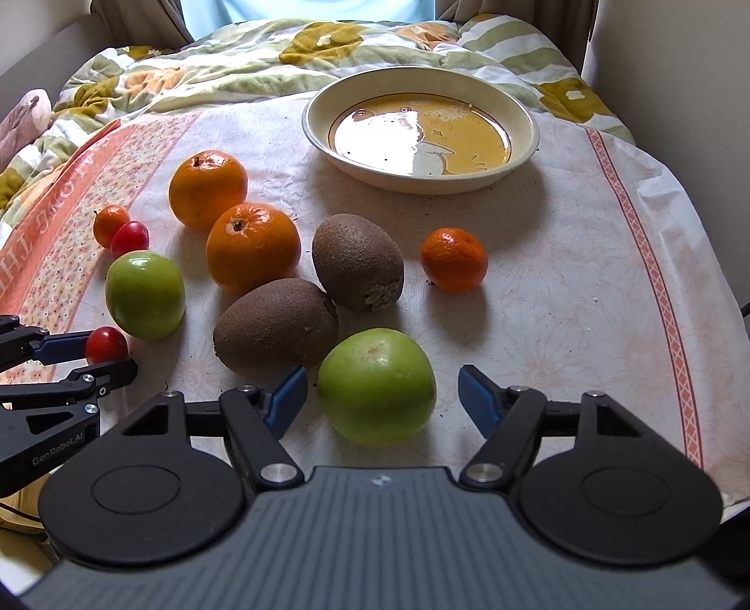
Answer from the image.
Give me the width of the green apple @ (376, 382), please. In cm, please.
Somewhere near 4.9cm.
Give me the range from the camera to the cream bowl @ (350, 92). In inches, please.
Maybe 12.0in.
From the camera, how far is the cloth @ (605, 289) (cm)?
Approximately 20.5cm.
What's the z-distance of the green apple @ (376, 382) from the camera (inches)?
Its depth is about 5.2in.
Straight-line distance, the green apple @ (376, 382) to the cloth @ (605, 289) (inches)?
About 6.9in.
